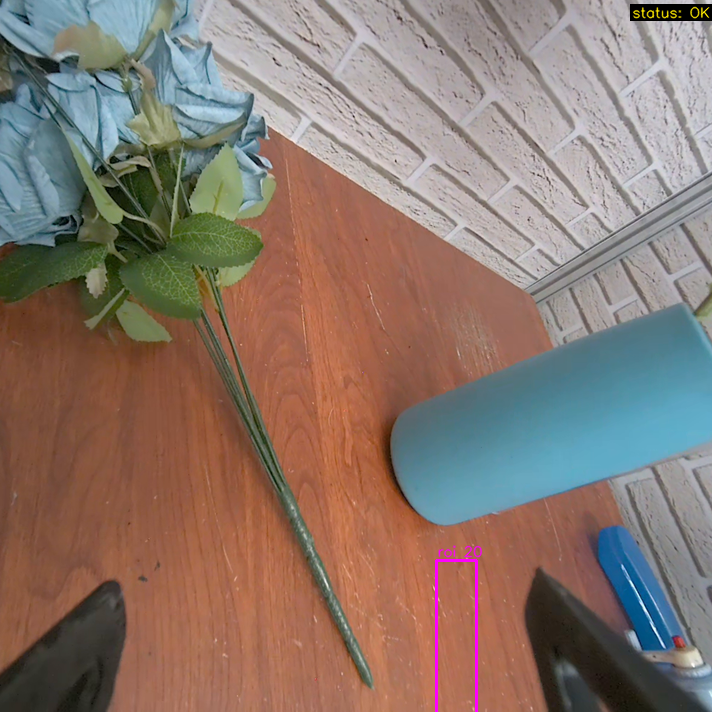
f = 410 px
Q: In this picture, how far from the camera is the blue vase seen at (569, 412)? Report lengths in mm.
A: 252 mm
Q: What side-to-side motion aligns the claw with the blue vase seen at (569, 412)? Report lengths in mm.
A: right by 152 mm
